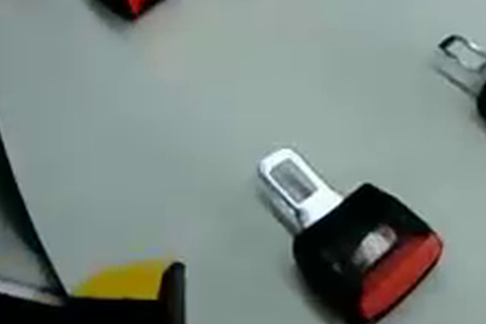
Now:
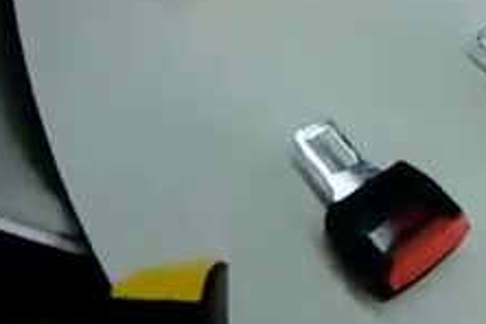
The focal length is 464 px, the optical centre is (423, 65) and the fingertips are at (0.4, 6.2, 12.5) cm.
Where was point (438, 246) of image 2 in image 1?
[412, 269]
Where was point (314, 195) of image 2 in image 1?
[280, 226]
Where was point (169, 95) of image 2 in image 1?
[133, 137]
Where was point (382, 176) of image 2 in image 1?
[348, 200]
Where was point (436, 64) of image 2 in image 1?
[399, 79]
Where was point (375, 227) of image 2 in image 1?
[344, 254]
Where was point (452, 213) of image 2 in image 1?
[422, 234]
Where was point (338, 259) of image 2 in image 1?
[310, 290]
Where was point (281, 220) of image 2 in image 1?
[250, 252]
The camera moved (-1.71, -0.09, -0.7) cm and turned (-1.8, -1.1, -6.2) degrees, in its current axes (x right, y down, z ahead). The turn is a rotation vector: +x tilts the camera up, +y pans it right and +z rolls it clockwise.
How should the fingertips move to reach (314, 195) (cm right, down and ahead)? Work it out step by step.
Match in image 1: (280, 226)
Lens distortion: too large to triangulate
Estimated depth ≈ 20.6 cm
Right of the camera ≈ -5.1 cm
Down from the camera ≈ 6.1 cm
From the fingertips = (right, down, depth) − fingertips = (-5.1, 6.1, 20.6) − (0.4, 6.2, 12.5) = (-5.5, -0.1, 8.1) cm
Between the fingers? no
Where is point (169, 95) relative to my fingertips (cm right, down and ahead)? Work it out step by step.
Match in image 1: (133, 137)
Lens distortion: too large to triangulate
Estimated depth ≈ 22.0 cm
Right of the camera ≈ -13.5 cm
Down from the camera ≈ 1.6 cm
From the fingertips = (right, down, depth) − fingertips = (-13.5, 1.6, 22.0) − (0.4, 6.2, 12.5) = (-13.9, -4.6, 9.5) cm
Between the fingers? no
